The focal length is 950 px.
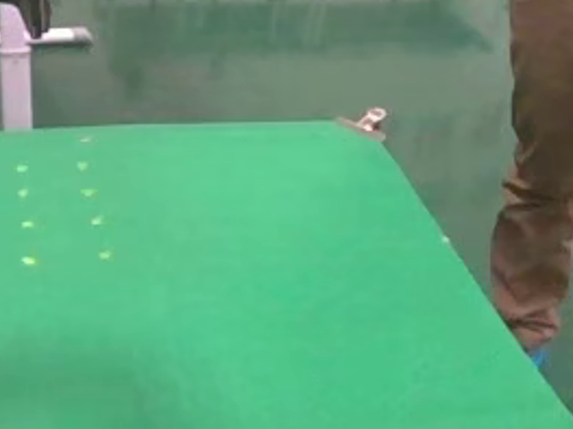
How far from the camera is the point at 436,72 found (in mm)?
2866

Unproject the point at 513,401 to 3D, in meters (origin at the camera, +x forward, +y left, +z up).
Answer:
(0.840, -0.194, -0.162)

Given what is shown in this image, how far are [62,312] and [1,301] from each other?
0.063m

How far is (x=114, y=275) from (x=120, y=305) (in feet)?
0.155

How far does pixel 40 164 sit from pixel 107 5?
2220mm

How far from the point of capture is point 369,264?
0.984m

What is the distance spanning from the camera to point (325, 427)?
0.806 m

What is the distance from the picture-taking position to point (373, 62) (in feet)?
9.548

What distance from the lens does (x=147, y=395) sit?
2.708ft

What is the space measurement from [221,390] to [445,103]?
1.989m

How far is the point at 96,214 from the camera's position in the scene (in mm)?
1036

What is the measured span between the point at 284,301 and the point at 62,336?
21.5cm

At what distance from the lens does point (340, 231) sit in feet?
3.372

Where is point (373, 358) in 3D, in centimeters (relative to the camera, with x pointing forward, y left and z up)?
(87.5, -7.7, -13.0)

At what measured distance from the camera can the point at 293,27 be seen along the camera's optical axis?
308.9 cm

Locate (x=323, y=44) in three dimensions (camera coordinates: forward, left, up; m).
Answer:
(2.995, -0.112, 0.536)

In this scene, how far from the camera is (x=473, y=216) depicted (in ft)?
7.470
